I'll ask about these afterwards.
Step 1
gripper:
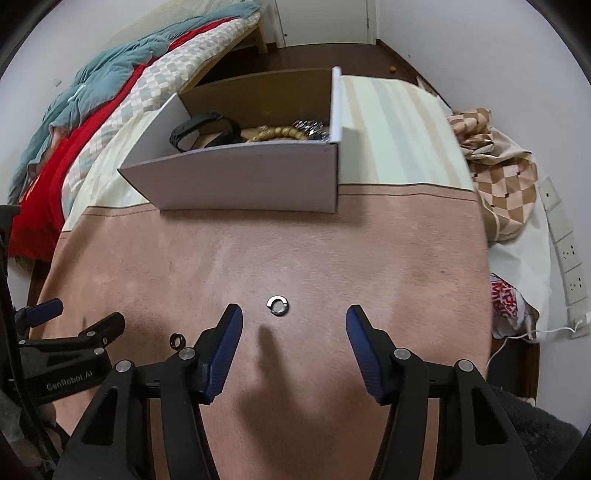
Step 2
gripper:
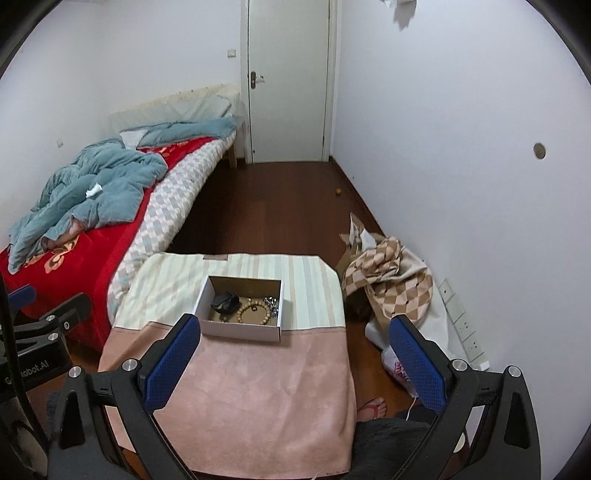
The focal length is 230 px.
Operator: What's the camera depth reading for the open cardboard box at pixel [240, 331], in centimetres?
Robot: 43.4
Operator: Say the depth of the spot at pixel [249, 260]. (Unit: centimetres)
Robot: 64.0
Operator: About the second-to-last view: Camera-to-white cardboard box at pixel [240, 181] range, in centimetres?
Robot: 15.2
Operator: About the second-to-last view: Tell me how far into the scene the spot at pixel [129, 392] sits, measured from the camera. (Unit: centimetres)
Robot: 4.8
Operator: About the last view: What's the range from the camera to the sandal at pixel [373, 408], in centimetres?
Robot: 64.8
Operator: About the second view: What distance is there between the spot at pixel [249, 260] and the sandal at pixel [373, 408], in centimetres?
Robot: 69.0
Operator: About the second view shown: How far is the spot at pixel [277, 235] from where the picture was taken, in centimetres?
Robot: 146.2
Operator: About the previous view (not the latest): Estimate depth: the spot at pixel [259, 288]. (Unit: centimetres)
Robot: 15.9
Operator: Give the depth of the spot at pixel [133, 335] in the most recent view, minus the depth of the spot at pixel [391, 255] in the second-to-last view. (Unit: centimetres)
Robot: 27.8
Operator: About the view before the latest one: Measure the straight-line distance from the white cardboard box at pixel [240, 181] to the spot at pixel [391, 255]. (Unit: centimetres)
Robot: 12.0
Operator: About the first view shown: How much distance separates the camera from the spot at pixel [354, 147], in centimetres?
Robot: 20.2
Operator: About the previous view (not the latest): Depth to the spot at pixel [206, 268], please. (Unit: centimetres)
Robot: 17.2
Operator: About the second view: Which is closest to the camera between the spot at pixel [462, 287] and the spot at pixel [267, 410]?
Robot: spot at pixel [267, 410]
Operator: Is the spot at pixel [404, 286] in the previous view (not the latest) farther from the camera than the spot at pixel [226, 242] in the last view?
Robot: Nope.
